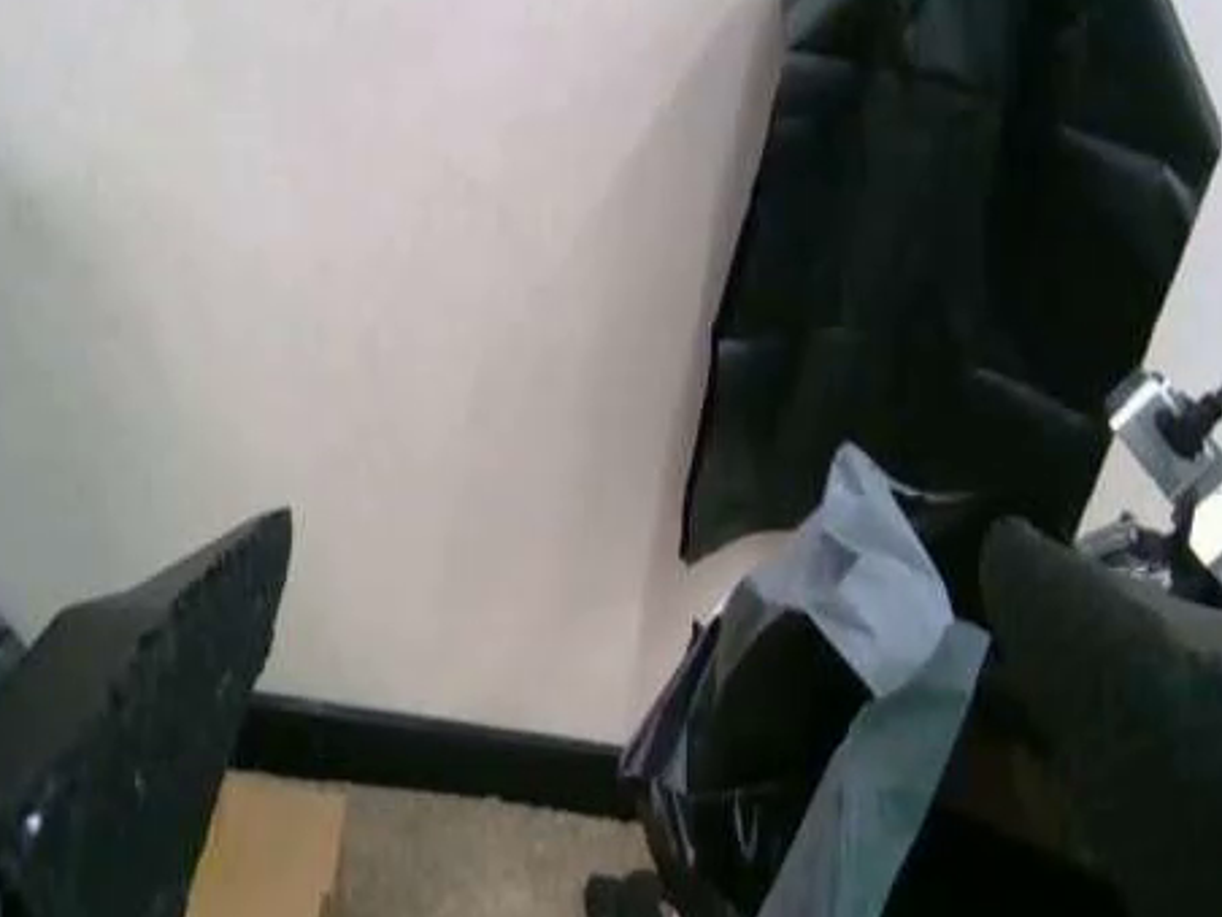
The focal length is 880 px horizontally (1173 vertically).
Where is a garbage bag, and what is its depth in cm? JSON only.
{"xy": [990, 152], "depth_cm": 50.5}
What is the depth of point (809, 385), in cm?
53.7
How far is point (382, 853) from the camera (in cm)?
60.4
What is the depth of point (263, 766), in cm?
63.5
